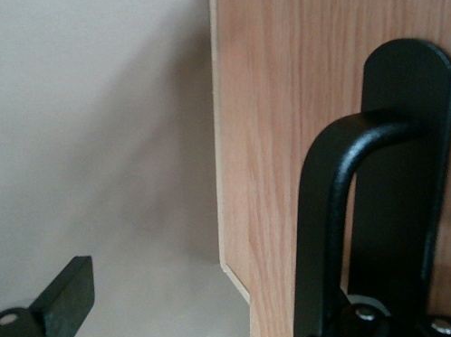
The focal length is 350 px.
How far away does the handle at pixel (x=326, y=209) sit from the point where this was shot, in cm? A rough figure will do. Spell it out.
ten centimetres

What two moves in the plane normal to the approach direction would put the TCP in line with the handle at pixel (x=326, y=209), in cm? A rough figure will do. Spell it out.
four centimetres to the right, four centimetres up

